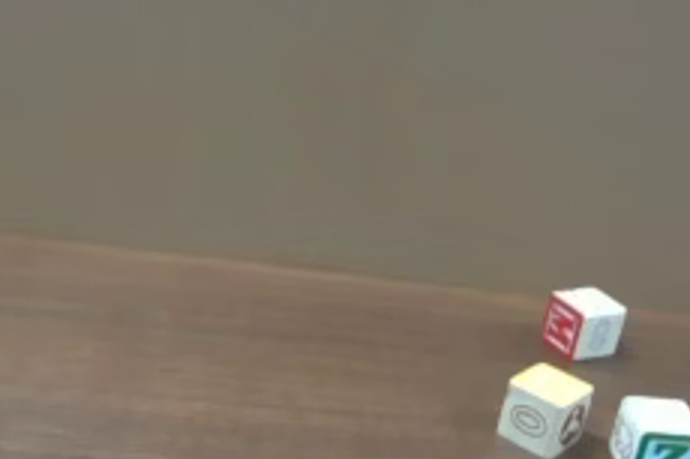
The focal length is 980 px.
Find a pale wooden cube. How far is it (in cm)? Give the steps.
Pixel: (544, 412)
Edge pixels: (527, 447), (561, 373)
Size in pixels = √((561 - 527)² + (447 - 373)²) = 81 px
Actual size ≈ 3.8 cm
Distance from the camera = focal length · actual size / size in pixels = 980 · 3.8 / 81 = 46.0 cm
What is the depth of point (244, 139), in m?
0.59
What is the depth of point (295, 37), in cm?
56.0
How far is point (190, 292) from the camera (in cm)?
58.9
